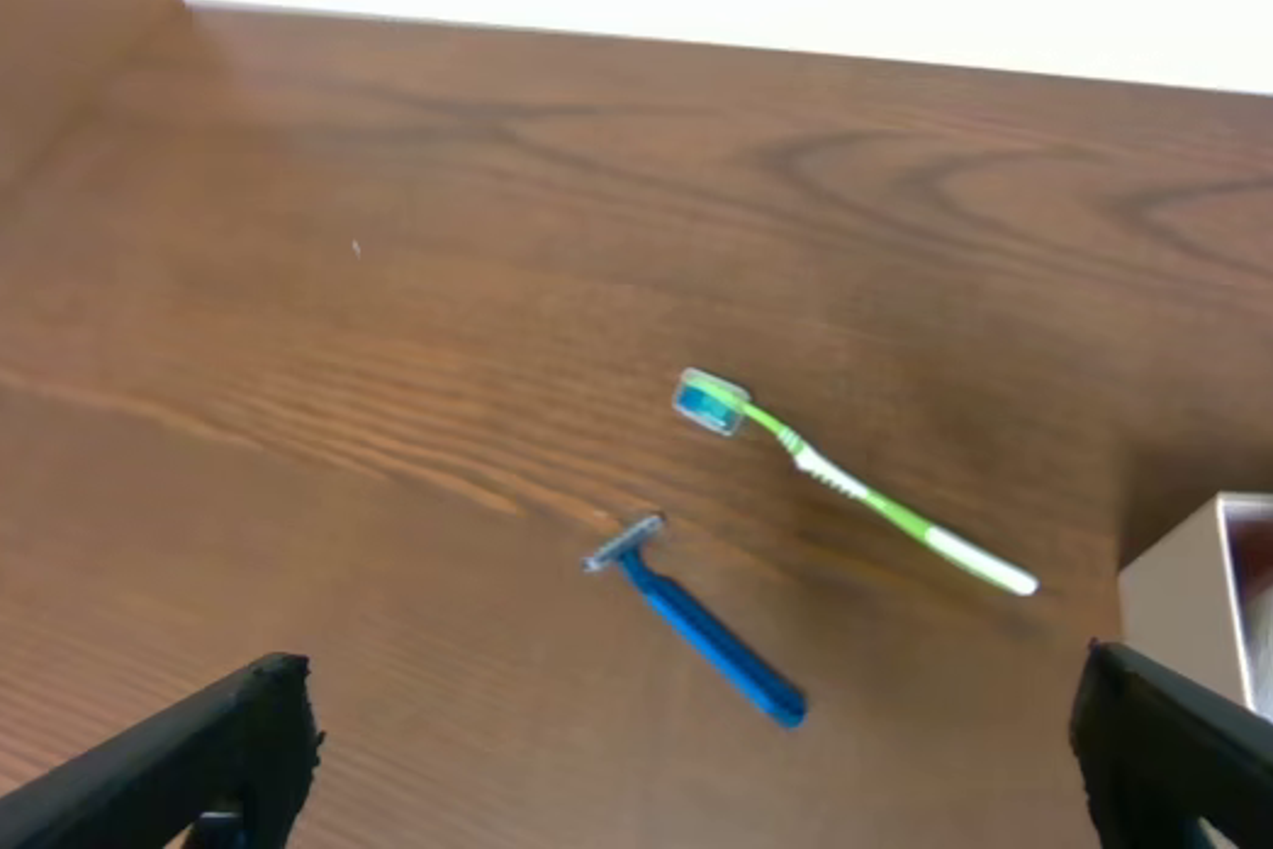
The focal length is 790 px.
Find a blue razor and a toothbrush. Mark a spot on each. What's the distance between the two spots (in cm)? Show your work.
Blue razor: pixel (760, 682), depth: about 33.3 cm
Toothbrush: pixel (711, 400), depth: about 39.7 cm
Difference in the image plane: about 12.2 cm
Depth difference = 39.7 - 33.3 = 6.4 cm
Distance = sqrt(difference in the image plane^2 + depth difference^2) = sqrt(12.2^2 + 6.4^2) = 13.8 cm
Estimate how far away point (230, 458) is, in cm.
42.5
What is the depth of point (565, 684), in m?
0.348
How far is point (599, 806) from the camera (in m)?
0.322
